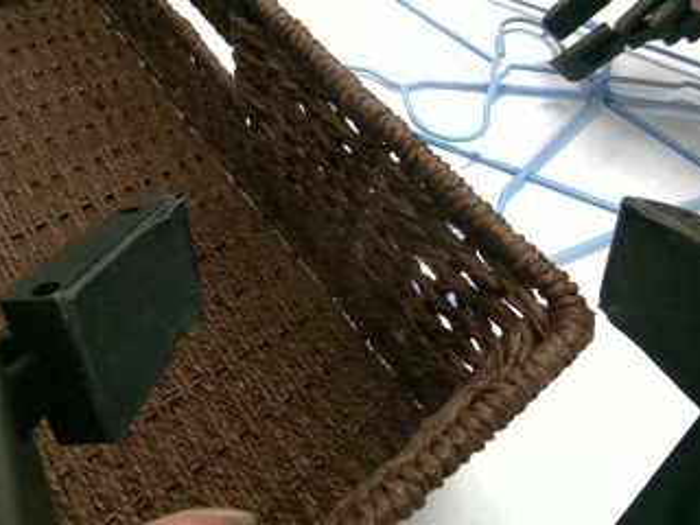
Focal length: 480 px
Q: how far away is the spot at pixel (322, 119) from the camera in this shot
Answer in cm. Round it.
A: 14 cm
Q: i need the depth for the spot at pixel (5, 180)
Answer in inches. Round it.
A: 9 in
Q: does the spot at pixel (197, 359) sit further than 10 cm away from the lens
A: Yes
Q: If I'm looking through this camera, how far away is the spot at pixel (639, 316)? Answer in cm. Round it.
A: 8 cm
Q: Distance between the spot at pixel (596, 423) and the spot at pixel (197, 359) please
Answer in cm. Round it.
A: 18 cm
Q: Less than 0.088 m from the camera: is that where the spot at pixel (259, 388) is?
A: No
